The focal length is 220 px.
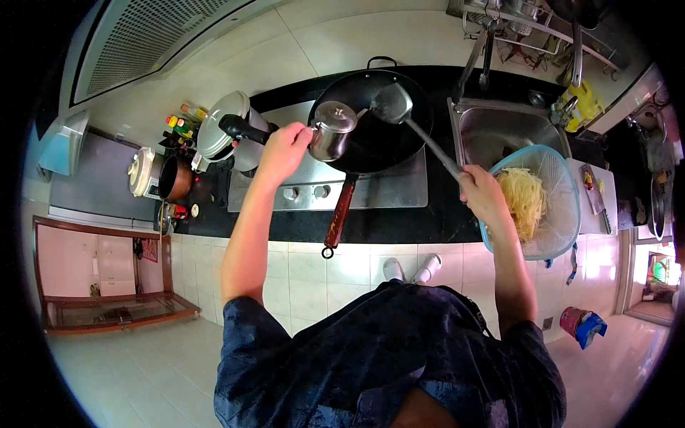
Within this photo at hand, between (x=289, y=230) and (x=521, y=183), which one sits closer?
(x=521, y=183)

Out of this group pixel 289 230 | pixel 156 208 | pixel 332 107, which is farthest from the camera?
pixel 156 208

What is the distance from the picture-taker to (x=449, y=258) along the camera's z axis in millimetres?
1235

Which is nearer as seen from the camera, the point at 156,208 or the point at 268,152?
the point at 268,152

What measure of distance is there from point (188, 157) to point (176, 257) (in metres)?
1.722

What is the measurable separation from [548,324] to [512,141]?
131.5 cm

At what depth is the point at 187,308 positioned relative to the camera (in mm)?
1650

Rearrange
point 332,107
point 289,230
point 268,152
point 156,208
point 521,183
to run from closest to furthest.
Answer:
point 268,152
point 332,107
point 521,183
point 289,230
point 156,208

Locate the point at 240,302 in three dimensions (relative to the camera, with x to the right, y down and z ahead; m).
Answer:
(-0.186, 0.143, 0.297)

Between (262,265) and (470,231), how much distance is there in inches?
22.12

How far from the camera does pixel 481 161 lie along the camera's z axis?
780 mm

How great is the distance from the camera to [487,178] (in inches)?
12.65

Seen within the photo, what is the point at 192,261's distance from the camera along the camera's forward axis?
1754mm

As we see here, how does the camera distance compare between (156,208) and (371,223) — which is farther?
(156,208)

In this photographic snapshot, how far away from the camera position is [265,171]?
0.327m

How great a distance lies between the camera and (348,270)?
1.392 metres

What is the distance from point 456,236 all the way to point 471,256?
2.570 ft

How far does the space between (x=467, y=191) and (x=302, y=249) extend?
1.316 metres

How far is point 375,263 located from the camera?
1354mm

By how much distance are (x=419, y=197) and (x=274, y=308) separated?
1375 millimetres

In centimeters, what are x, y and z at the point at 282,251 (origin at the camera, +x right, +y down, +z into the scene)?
(-54.0, 27.5, 153.1)

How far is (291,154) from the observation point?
0.342 m

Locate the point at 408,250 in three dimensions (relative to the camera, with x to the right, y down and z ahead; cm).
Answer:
(33.4, 23.1, 134.0)
